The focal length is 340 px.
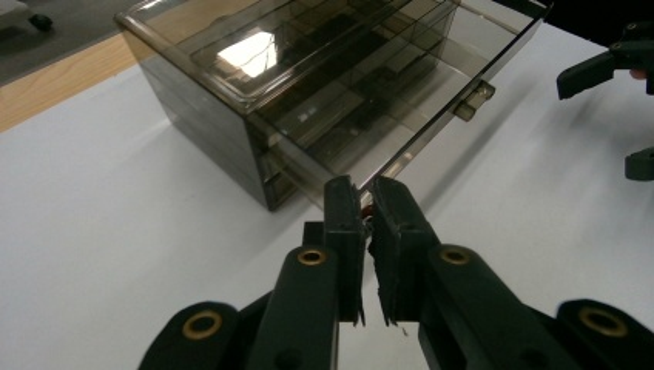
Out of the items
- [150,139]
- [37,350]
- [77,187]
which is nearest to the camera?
[37,350]

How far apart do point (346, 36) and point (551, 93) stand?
0.24 meters

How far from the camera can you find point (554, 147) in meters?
0.29

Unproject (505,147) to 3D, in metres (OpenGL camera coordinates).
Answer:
(0.157, 0.034, -0.293)

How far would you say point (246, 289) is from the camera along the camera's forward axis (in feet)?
0.74

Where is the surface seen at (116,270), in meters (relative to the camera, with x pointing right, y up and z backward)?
(-0.146, -0.059, -0.230)

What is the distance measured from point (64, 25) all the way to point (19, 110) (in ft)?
4.80

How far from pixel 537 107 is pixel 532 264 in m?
0.17

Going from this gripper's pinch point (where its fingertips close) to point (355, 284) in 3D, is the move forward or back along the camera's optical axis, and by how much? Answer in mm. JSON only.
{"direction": "back", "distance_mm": 34}

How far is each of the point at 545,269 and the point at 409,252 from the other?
21.4cm

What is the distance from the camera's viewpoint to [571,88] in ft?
0.90

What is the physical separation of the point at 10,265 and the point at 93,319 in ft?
0.26

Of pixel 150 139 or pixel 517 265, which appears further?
pixel 150 139

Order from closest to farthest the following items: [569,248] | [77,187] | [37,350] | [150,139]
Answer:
[37,350] < [569,248] < [77,187] < [150,139]

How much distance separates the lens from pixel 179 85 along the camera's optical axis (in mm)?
206

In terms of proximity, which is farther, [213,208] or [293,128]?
[213,208]

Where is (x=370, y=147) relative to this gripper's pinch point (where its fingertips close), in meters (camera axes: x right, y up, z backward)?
(0.028, 0.041, -0.178)

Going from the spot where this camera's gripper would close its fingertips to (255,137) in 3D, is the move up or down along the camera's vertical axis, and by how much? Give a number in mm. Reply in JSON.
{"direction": "up", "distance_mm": 33}

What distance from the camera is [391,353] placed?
20.6 cm

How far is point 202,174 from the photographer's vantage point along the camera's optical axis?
27.2cm

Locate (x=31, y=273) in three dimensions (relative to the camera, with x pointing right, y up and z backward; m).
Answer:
(-0.203, -0.061, -0.228)

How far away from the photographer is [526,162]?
0.28m

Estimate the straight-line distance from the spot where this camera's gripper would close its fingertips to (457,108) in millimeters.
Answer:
121

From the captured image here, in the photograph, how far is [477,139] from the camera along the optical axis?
29.8cm

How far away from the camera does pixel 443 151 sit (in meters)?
0.29

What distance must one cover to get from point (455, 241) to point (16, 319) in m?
0.30
